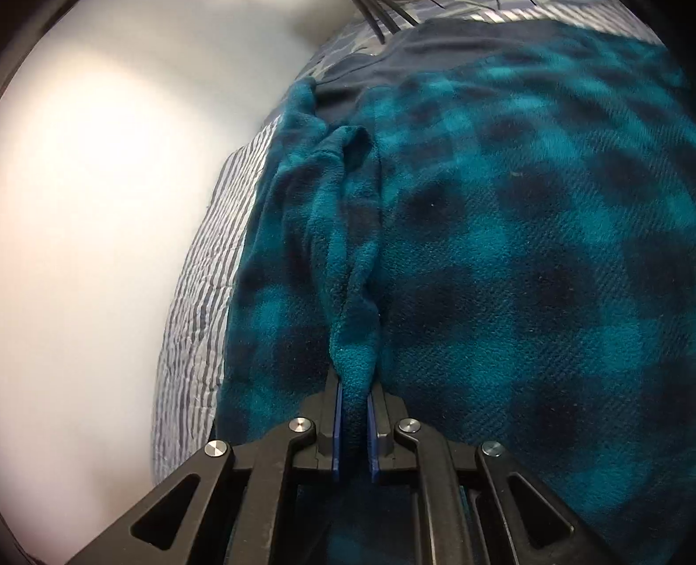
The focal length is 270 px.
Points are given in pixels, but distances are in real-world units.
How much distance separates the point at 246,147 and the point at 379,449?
558mm

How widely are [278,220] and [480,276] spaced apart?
0.128 meters

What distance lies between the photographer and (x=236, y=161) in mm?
475

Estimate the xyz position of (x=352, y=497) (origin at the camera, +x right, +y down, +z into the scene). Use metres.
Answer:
(0.002, 0.091, 0.088)

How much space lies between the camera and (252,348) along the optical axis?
146 mm

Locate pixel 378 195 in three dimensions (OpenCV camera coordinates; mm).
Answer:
(18, -51, 153)

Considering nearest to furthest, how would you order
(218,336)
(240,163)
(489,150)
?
(489,150)
(218,336)
(240,163)

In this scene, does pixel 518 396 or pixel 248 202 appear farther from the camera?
pixel 248 202

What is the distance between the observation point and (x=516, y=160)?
0.363 feet

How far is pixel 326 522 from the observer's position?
8.7cm

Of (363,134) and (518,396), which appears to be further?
(363,134)

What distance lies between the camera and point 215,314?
272 mm

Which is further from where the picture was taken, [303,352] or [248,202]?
[248,202]

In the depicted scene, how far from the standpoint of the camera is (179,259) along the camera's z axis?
1.480ft

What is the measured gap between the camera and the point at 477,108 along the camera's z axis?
5.49 inches

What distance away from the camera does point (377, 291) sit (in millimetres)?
127

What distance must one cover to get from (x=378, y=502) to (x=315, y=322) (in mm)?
89

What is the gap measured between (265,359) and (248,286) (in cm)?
5.3

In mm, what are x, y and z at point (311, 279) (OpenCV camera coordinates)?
(-19, -2, 140)

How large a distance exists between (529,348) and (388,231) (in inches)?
3.45

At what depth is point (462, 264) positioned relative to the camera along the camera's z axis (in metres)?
0.110

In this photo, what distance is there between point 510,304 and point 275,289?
12.3cm

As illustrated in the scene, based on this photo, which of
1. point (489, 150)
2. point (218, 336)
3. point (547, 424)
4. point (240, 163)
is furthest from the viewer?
point (240, 163)
